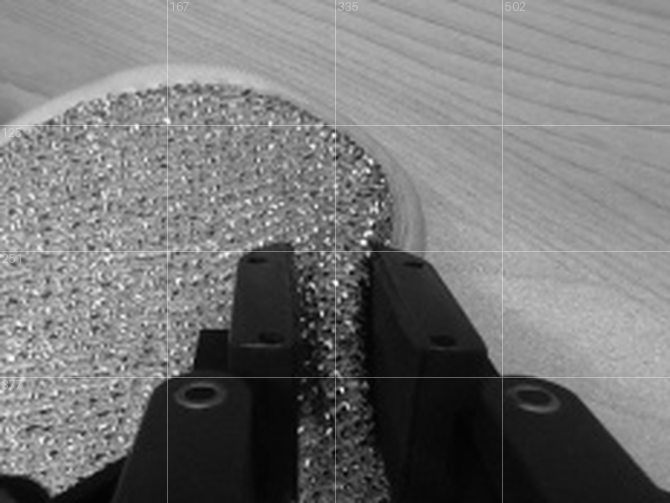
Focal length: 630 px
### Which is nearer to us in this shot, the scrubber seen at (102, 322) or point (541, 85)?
I'd say the scrubber seen at (102, 322).

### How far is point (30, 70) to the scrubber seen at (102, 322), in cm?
10.3 cm

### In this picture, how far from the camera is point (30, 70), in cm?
I'd say 16.5 cm.

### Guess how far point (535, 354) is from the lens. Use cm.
Approximately 12.5 cm.

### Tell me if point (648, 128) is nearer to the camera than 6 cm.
No.

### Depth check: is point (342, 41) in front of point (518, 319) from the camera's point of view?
No.

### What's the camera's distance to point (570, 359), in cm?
12.4 cm, roughly.

